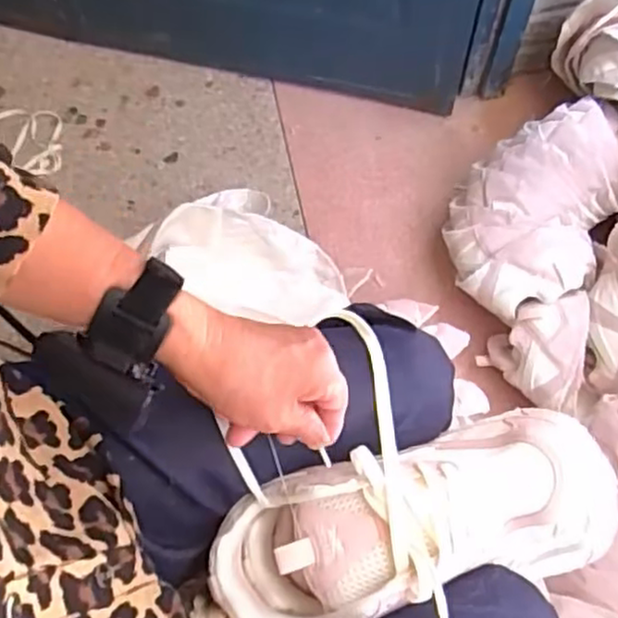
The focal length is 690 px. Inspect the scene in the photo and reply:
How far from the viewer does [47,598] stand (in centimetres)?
30.4

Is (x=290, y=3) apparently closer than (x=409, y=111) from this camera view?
Yes

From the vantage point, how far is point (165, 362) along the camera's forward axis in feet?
1.159

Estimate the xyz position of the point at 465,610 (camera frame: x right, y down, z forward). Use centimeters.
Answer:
(9.6, 18.4, 42.4)

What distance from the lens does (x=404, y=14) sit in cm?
92.8

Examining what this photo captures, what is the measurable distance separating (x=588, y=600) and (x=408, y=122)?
28.33 inches

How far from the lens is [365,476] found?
1.400ft

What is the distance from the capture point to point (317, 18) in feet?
3.173

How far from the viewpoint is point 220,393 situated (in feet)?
1.180

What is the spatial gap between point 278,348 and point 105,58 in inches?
37.24

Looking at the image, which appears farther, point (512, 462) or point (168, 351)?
point (512, 462)

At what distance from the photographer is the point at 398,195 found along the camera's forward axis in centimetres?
103.0

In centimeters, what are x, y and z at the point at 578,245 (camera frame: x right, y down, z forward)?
(34.0, -8.0, 85.2)

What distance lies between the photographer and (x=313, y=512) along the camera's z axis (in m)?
0.438

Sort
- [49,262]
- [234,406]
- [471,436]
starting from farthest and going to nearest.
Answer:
[471,436], [234,406], [49,262]

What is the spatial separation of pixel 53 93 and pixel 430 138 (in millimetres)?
636

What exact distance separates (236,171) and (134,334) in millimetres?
755

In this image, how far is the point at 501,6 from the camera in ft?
3.085

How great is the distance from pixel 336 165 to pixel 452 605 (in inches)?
29.82

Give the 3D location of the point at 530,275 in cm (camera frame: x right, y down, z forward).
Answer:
(27.3, -4.2, 83.6)

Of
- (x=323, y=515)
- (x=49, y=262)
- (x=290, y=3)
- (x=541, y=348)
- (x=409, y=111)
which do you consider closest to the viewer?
(x=49, y=262)

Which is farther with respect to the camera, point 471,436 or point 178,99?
point 178,99

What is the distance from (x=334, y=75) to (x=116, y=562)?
0.877m
